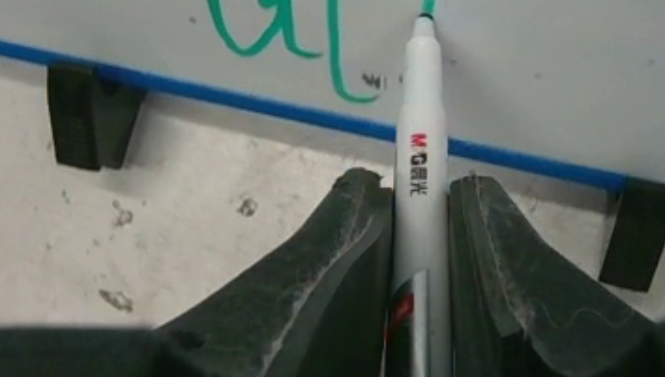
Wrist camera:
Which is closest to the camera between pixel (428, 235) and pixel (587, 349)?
pixel (587, 349)

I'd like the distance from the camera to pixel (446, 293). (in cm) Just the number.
12.2

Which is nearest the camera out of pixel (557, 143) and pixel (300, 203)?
pixel (557, 143)

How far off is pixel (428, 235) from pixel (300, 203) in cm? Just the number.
11.1

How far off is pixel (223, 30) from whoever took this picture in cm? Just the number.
20.7

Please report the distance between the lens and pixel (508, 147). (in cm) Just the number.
20.3

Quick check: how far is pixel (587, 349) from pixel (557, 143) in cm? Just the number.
13.4

